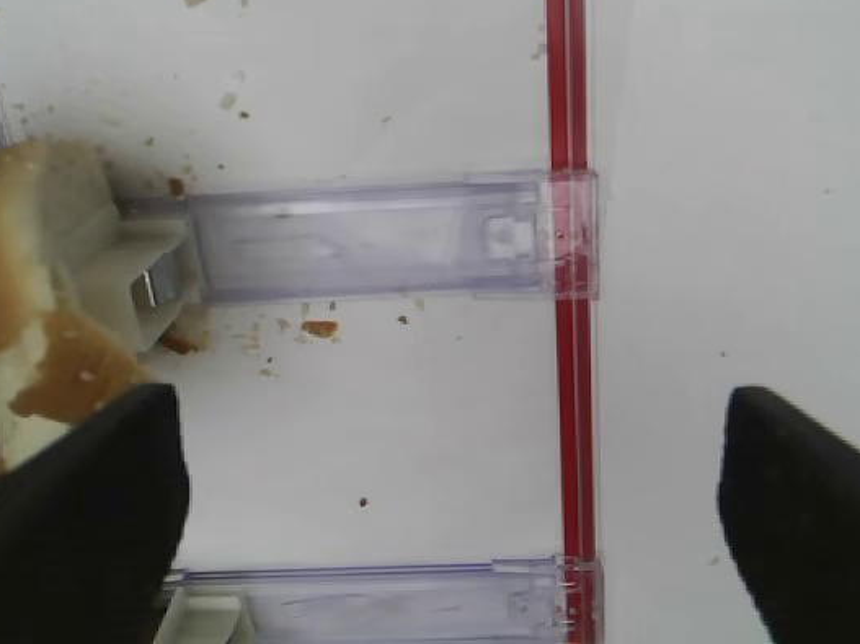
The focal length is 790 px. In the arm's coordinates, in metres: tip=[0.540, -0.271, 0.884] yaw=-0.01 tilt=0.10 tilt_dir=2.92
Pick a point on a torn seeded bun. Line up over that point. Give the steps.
Torn seeded bun: at (31, 207)
Going straight down, the gripper lands at: (492, 202)
Error right in the picture ≈ -0.089 m
Error up in the picture ≈ 0.019 m
Picture right, in the arm's axes = (cos(yaw), sin(yaw)) = (cos(-0.01), sin(-0.01)) = (1.000, -0.010)
Picture up, in the arm's axes = (-sin(yaw), cos(yaw)) = (0.010, 1.000)
Move = error right × picture right + error up × picture up = -0.089 × (1.000, -0.010) + 0.019 × (0.010, 1.000) = (-0.089, 0.020) m
Goal = tip + move = (0.540, -0.271) + (-0.089, 0.020) = (0.451, -0.251) m
Length of the move = √((-0.089)² + 0.020²) = 0.091 m
Lined up already (within 0.02 m)? 0.091 ≥ 0.02, so no
